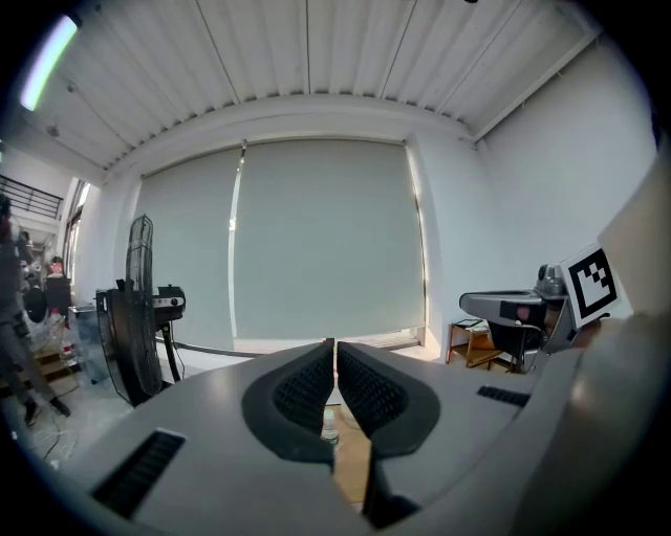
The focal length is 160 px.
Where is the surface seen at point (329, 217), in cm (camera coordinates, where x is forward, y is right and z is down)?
(144.9, -4.4, -42.9)

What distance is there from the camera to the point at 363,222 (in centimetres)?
147.2

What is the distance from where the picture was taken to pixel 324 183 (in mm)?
1473

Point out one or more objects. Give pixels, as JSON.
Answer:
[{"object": "bottle", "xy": [330, 423]}]

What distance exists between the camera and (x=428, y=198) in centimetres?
137.9

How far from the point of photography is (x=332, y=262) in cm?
141.9

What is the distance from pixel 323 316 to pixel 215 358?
4.109 ft

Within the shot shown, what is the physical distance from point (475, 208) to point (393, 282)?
4.144 feet

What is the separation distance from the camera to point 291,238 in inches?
55.31

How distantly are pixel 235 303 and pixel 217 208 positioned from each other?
3.196 feet

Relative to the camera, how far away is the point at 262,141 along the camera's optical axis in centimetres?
145.2

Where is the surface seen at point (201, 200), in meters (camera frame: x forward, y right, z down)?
(1.364, -1.441, -0.682)

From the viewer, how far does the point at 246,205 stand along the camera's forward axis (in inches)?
54.84

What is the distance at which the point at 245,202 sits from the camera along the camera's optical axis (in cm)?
139.4

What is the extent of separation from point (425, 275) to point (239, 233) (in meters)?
1.873
